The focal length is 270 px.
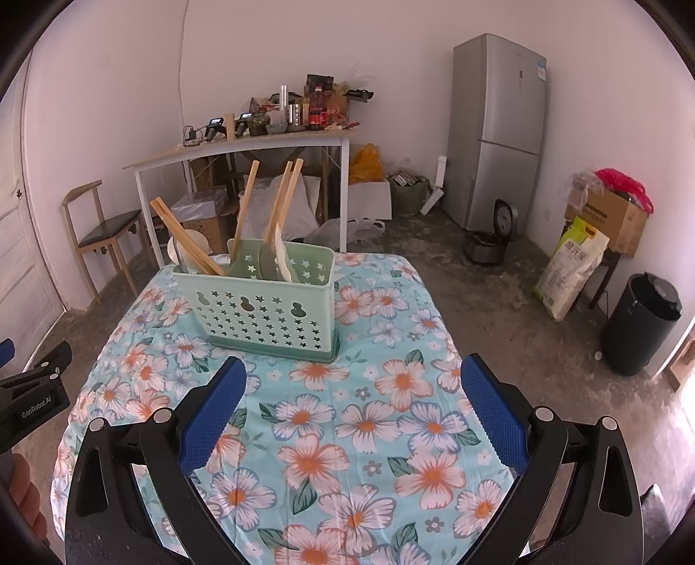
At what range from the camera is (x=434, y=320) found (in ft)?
1.351

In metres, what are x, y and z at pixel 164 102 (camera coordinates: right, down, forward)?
(-1.737, -1.678, 1.527)

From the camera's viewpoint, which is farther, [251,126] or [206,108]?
[206,108]

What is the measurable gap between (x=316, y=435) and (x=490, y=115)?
2074mm

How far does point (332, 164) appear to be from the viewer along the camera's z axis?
5.979 feet

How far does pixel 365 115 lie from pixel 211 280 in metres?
2.224

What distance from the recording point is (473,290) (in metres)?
1.359

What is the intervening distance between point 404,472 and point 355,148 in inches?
91.04

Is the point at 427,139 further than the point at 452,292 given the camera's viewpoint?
Yes

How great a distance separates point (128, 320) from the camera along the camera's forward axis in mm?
367

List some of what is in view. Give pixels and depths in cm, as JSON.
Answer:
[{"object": "floral tablecloth", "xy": [369, 434], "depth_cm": 25.3}, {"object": "mint utensil caddy", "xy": [269, 314], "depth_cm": 28.8}]

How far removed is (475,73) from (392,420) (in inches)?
87.79

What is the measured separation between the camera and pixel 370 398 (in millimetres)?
293

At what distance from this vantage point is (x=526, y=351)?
0.995 metres

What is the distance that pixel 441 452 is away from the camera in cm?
23.2

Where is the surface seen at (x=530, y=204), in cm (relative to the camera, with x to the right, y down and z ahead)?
(151.1, -70.6, 185.1)

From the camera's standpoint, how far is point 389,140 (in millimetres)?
2058

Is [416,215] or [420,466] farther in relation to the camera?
[416,215]
